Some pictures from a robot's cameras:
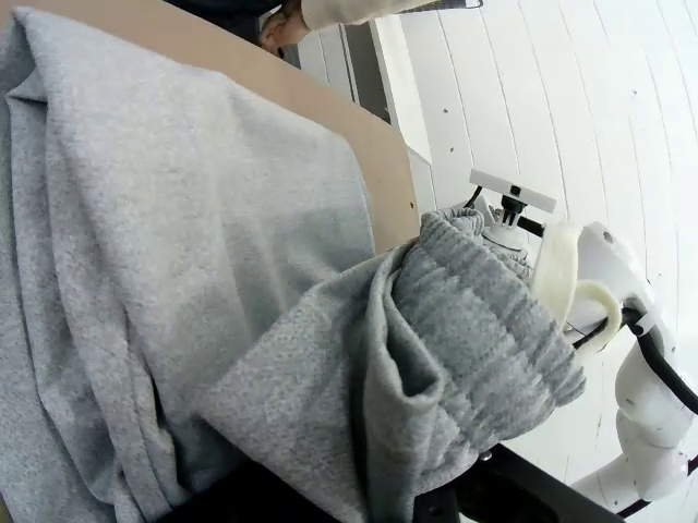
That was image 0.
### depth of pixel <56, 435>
7.5 centimeters

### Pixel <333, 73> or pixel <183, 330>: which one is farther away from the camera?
pixel <333, 73>

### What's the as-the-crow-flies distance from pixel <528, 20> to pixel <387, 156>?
143.3 centimeters

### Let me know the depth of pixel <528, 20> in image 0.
136.5 centimeters

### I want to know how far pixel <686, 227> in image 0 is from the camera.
136.2 centimeters

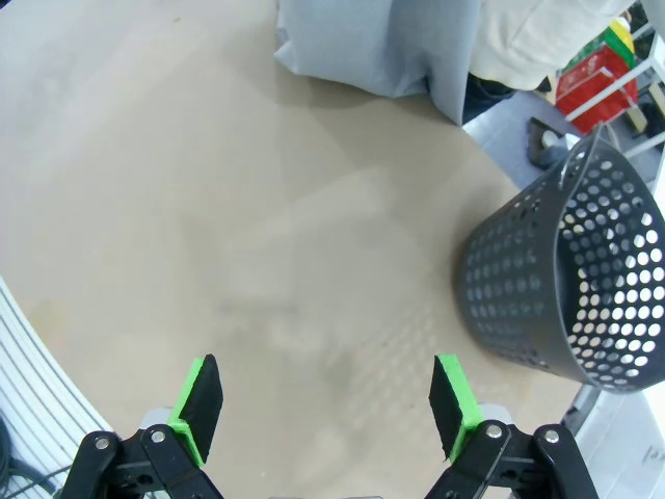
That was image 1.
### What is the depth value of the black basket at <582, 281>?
44.3 centimeters

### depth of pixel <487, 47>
39.8 centimeters

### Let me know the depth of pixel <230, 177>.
40.6 centimeters

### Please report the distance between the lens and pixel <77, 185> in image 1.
36.6 centimeters

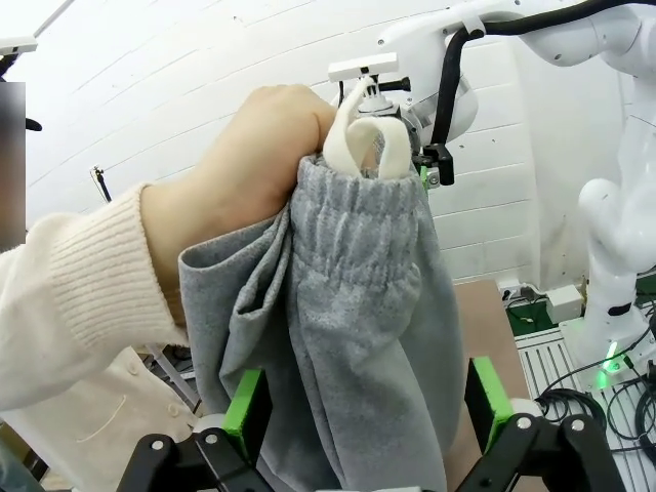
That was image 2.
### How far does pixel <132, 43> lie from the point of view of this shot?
161.0 centimeters

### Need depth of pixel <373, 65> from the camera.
34.9 centimeters

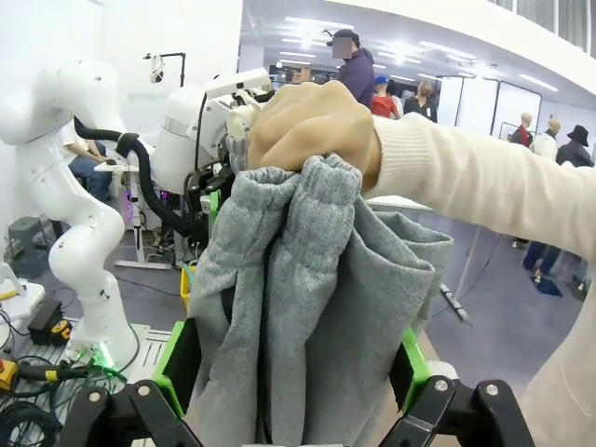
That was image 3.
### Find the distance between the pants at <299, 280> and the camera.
11.4 centimeters

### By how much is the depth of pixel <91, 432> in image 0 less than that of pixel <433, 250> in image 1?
35.7 centimeters

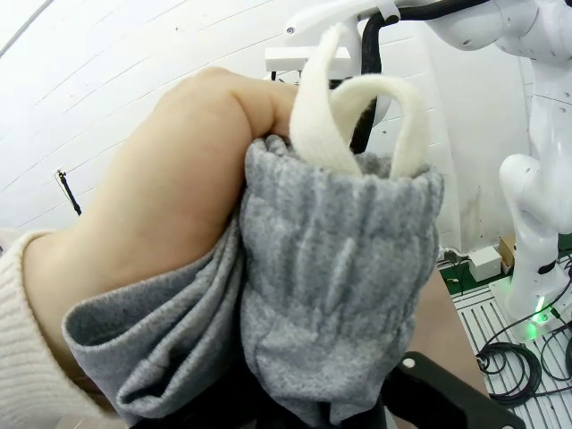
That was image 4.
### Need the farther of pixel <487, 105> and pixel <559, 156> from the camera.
pixel <487, 105>

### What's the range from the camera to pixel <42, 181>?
195.5 centimeters

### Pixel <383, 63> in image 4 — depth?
146.5 centimeters

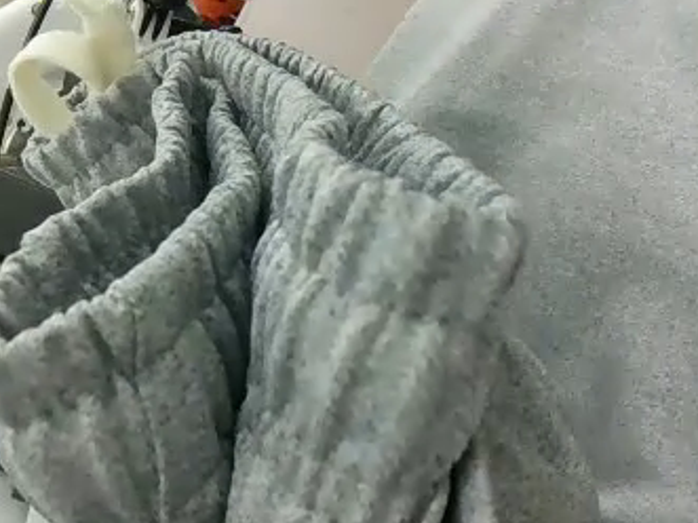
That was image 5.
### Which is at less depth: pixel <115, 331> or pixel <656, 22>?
pixel <115, 331>

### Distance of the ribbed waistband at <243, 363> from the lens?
9.6 centimeters

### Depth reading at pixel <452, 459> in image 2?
49.3 centimeters

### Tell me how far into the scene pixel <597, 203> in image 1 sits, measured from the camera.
37.1 centimeters

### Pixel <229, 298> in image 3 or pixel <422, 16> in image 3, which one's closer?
pixel <229, 298> in image 3

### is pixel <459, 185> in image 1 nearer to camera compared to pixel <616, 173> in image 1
nope

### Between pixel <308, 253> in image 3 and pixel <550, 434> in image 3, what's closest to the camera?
pixel <308, 253> in image 3

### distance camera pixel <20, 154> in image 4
185.6 centimeters

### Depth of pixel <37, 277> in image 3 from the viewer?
208.0 centimeters

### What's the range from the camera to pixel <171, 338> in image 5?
9.2 centimeters

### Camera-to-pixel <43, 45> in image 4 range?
145.8 centimeters

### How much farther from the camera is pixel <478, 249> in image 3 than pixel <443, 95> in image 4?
184.7 centimeters

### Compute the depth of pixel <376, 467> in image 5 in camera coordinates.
8.2 centimeters

